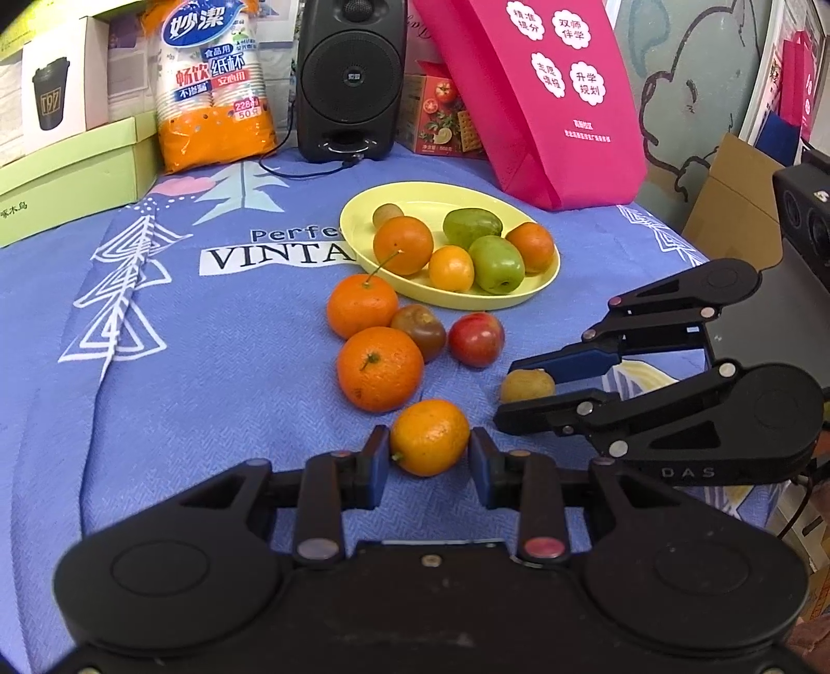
- If the camera faces along -z, as in OpenGL, which would have the smaller z coordinate, the red apple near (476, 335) or the black speaker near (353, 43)?
- The black speaker
- If a depth cutoff kept only the closer of the black speaker and the red apple, would the black speaker be kept?
- No
